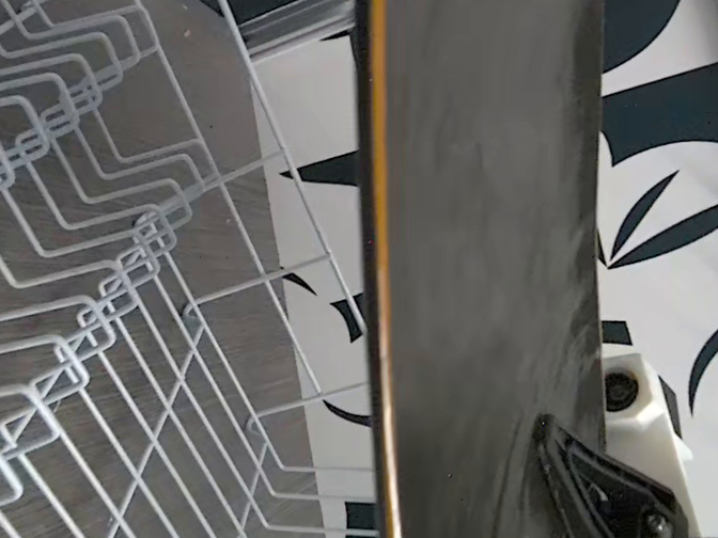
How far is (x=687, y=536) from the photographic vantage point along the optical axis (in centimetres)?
32.7

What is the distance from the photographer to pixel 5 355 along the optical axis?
351 millimetres

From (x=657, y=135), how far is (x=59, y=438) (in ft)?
1.799

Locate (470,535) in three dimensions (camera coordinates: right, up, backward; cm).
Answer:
(2.9, -6.8, -21.0)

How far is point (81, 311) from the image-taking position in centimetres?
41.1

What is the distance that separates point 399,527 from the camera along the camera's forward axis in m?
0.168

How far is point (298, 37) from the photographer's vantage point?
759 mm

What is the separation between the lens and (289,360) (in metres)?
0.684

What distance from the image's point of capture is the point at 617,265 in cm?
67.6

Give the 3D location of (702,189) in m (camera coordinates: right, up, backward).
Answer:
(0.289, 0.067, -0.658)

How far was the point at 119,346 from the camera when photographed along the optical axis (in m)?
0.439

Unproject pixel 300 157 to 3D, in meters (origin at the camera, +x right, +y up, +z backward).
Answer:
(-0.066, 0.116, -0.774)

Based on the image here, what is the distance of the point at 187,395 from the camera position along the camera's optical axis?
50.1 centimetres
